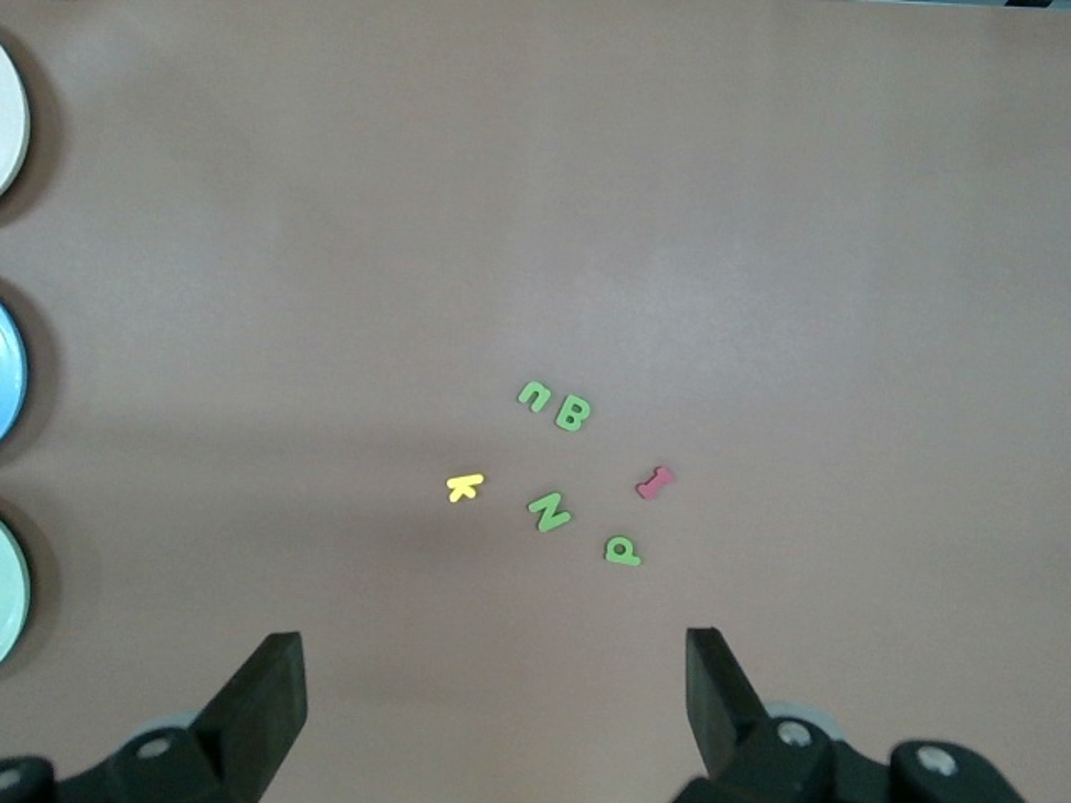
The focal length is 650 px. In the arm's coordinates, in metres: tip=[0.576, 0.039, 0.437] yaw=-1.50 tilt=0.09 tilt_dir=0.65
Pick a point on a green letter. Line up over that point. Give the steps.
Green letter: at (553, 519)
Going straight down, the gripper lands at: (546, 448)
Gap right in the picture ≈ 0.004 m
Gap up in the picture ≈ -0.066 m
Picture right, in the arm's axes = (cos(yaw), sin(yaw)) = (cos(-1.50), sin(-1.50)) = (0.071, -0.997)
Picture up, in the arm's axes = (-sin(yaw), cos(yaw)) = (0.997, 0.071)
Move = gap right * picture right + gap up * picture up = 0.004 * (0.071, -0.997) + (-0.066) * (0.997, 0.071) = (-0.066, -0.009) m
Goal = tip + move = (0.576, 0.039) + (-0.066, -0.009) = (0.510, 0.030) m
Distance to move = sqrt((-0.066)^2 + (-0.009)^2) = 0.067 m
Lined up to begin with (within 0.02 m)? 0.067 >= 0.02, so no
